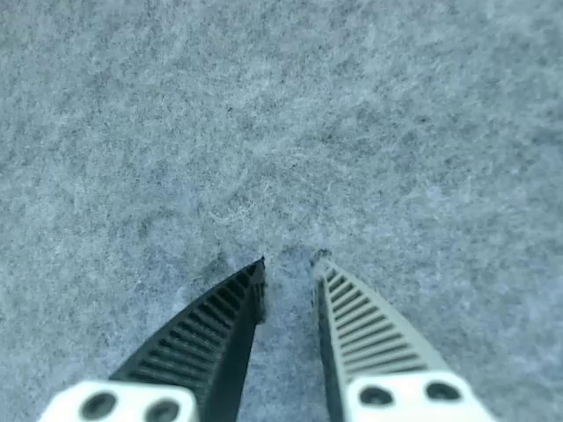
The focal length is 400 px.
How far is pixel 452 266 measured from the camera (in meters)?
0.112

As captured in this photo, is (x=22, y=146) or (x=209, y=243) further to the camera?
(x=22, y=146)

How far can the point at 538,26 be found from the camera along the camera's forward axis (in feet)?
0.340

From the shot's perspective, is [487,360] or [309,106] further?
[309,106]

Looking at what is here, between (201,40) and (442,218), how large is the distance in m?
0.104

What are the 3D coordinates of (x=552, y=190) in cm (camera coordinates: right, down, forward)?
(7.0, -0.5, 10.2)

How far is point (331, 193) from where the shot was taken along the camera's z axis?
0.413ft

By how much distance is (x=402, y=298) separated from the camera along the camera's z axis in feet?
0.384

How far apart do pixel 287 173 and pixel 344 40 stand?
1.78 inches

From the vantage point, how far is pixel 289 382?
132 millimetres

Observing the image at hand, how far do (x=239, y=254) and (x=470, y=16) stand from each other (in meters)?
0.100

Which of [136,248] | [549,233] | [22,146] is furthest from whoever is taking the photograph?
[22,146]

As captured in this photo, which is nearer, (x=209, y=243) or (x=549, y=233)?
(x=549, y=233)

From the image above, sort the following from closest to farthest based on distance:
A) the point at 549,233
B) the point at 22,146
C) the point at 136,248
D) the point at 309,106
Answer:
the point at 549,233 → the point at 309,106 → the point at 136,248 → the point at 22,146

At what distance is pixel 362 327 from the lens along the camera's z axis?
96 mm

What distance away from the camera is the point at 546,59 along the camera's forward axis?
103 mm

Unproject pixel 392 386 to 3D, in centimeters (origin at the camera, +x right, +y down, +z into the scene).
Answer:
(2.1, 3.3, 7.4)

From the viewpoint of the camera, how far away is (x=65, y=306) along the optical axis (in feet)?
0.569

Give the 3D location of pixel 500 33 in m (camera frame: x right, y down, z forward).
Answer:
(0.059, -0.047, 0.107)

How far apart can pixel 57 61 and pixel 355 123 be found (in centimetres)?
13.8

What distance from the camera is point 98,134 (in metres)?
0.166

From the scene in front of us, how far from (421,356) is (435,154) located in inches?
2.24

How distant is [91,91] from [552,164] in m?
0.168
